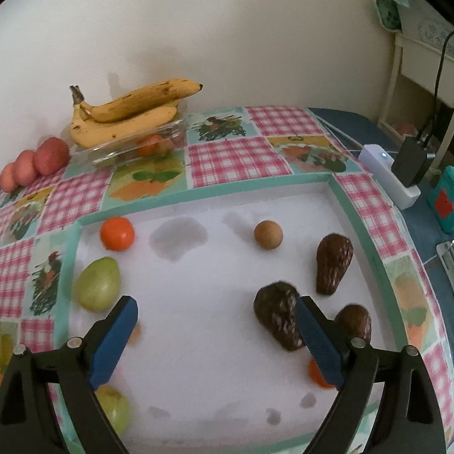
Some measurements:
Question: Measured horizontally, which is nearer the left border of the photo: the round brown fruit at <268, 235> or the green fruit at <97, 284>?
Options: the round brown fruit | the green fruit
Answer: the green fruit

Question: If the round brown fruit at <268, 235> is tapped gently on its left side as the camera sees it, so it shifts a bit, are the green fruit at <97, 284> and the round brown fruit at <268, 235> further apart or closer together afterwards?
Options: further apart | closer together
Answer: further apart

